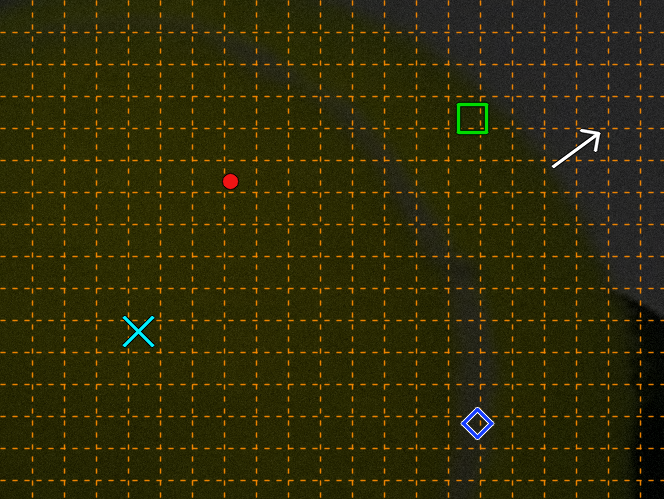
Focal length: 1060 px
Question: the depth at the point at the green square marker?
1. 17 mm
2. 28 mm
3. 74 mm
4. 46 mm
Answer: 3.

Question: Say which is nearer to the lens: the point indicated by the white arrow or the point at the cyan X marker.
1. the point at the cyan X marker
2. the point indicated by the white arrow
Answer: 1.

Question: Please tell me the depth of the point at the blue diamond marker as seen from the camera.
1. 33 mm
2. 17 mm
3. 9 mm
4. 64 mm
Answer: 4.

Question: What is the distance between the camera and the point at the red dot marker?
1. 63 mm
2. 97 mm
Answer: 1.

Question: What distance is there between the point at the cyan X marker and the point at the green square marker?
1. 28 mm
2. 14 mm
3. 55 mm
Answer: 1.

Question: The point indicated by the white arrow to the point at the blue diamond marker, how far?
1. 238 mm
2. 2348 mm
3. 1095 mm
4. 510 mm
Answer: 1.

